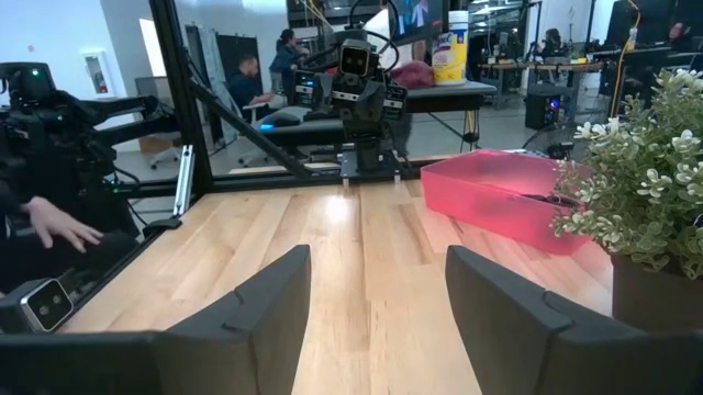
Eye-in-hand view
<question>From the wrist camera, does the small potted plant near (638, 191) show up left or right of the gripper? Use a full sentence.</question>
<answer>From the hand's current position, the small potted plant near (638, 191) is to the right.</answer>
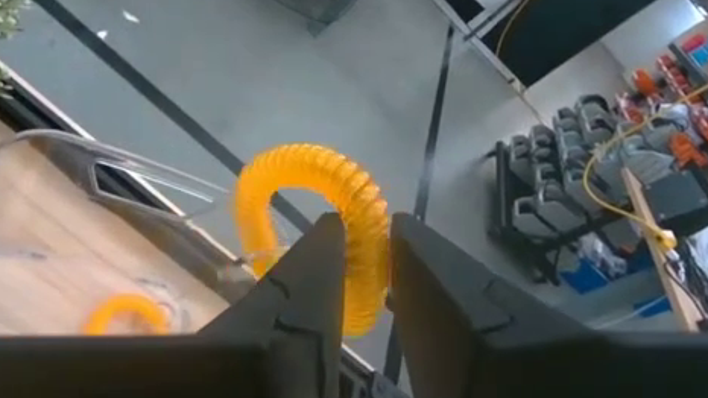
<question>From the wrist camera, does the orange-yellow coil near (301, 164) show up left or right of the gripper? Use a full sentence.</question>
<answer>From the hand's current position, the orange-yellow coil near (301, 164) is to the left.</answer>
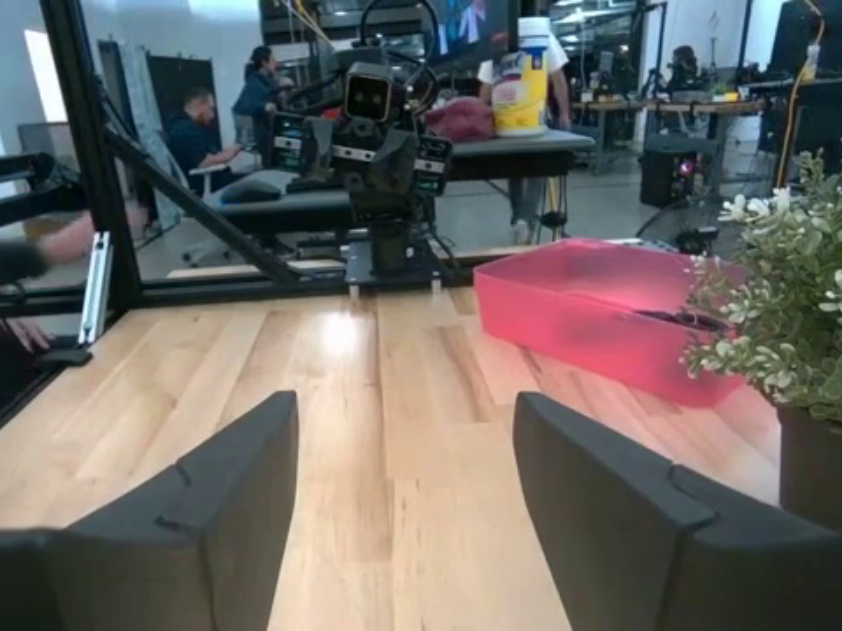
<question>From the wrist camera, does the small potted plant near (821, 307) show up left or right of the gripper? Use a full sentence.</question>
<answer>From the hand's current position, the small potted plant near (821, 307) is to the right.</answer>
